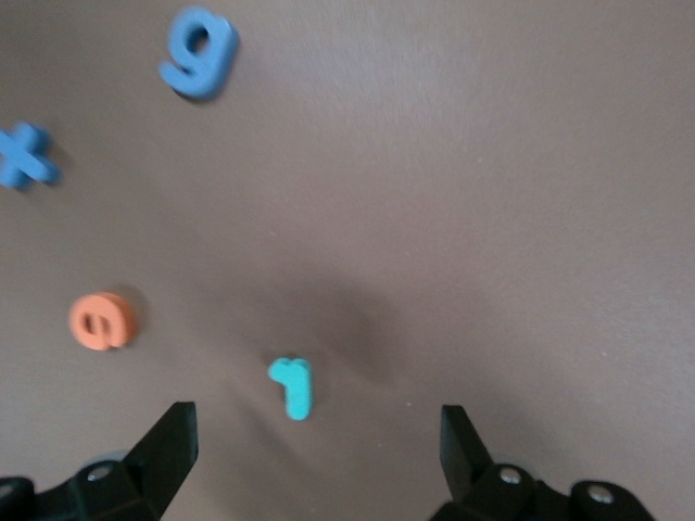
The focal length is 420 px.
Guess how far the spot at (361, 61) is from the lens. [mm] Answer in a sentence.
Answer: Measured from the camera, the spot at (361, 61) is 169 mm away.
From this vantage point, how far off is the spot at (346, 301) in mm? Answer in a sentence.
Answer: The camera is separated from the spot at (346, 301) by 182 mm.
If you stretched a string from the spot at (190, 205) straight to the spot at (361, 61), how long would it be in mm? Answer in a sentence.
Answer: The real-world distance between the spot at (190, 205) and the spot at (361, 61) is approximately 95 mm.
Is it more than 80 mm from the camera to the spot at (338, 251)? Yes or no?
Answer: yes
